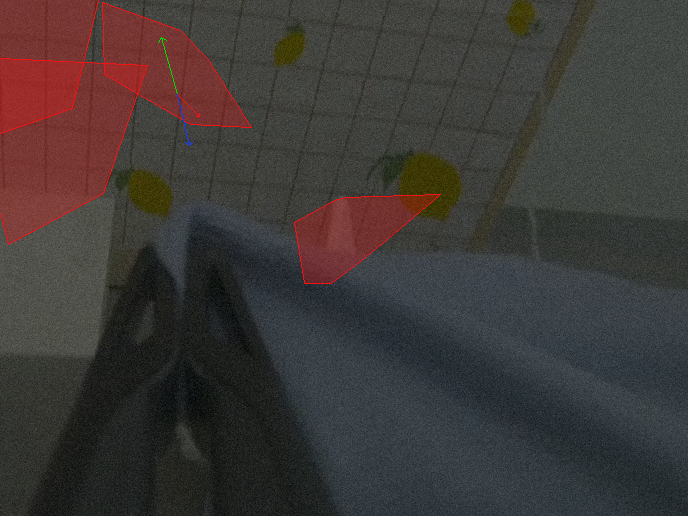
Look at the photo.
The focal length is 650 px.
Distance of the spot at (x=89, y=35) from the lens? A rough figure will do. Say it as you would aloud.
fifty-eight centimetres
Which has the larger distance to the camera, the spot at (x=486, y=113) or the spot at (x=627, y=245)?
the spot at (x=627, y=245)
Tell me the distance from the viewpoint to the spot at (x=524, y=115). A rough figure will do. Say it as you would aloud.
seventy-five centimetres
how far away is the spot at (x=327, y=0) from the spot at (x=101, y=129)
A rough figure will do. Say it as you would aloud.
twenty-six centimetres
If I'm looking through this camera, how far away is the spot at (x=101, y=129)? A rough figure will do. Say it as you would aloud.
sixty-four centimetres
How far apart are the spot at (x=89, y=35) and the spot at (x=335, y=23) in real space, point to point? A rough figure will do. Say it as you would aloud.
twenty-four centimetres
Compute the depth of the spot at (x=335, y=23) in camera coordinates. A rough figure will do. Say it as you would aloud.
sixty-three centimetres
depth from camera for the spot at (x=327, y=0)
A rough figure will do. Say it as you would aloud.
sixty-two centimetres
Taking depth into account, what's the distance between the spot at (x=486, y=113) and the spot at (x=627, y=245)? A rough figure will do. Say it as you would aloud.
fifty-two centimetres
